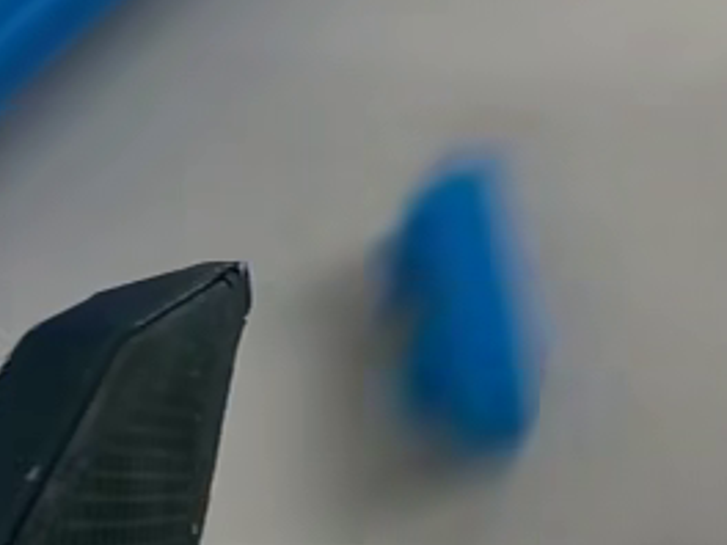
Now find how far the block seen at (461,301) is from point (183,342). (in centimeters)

5.2 centimeters

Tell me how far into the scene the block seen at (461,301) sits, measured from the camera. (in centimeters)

13.2 centimeters

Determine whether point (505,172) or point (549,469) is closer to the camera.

Point (549,469)

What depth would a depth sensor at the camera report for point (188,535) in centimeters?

8.8 centimeters

